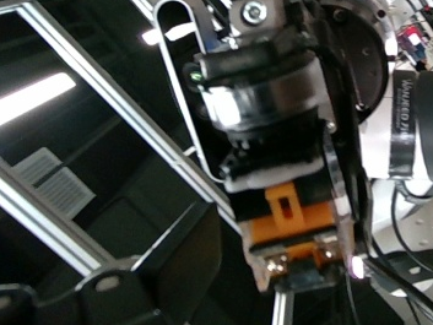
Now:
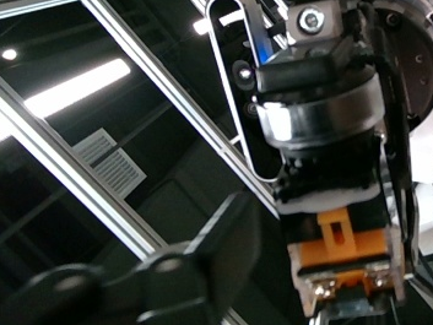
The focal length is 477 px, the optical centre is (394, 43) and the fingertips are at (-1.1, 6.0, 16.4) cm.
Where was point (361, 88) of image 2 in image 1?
[301, 71]
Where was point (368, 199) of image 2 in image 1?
[313, 173]
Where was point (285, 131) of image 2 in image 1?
[231, 115]
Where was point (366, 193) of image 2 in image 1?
[310, 167]
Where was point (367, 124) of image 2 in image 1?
[309, 103]
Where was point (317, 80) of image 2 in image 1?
[259, 64]
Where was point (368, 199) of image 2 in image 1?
[313, 173]
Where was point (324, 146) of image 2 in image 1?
[268, 126]
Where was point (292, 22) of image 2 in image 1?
[236, 15]
